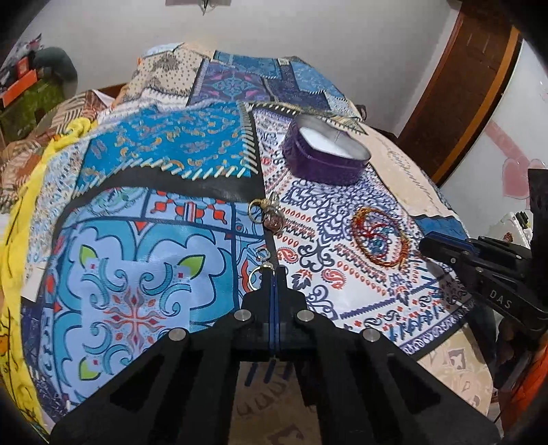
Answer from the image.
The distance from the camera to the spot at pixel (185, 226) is 0.132 metres.
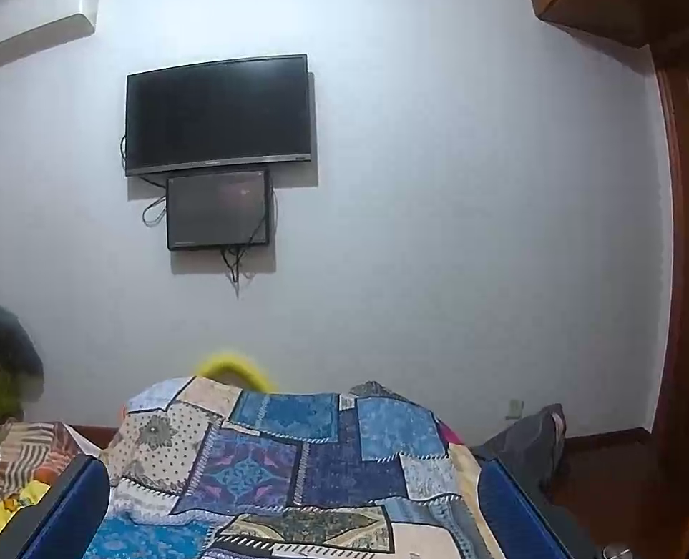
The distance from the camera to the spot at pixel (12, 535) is 0.068 metres.
